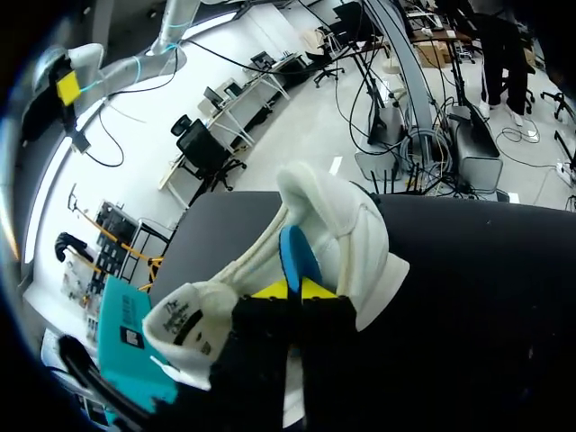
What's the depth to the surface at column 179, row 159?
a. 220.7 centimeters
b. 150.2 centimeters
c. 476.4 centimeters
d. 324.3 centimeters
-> a.
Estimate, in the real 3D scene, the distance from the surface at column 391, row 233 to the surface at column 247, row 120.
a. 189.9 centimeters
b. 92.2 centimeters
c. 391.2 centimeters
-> c.
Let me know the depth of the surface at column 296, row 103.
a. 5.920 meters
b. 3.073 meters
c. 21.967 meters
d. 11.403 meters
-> b.
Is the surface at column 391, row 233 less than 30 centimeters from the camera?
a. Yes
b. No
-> a.
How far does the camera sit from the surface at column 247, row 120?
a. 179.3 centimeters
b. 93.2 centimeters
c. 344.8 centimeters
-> c.
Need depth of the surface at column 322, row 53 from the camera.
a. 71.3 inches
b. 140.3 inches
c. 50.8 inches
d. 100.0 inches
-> d.
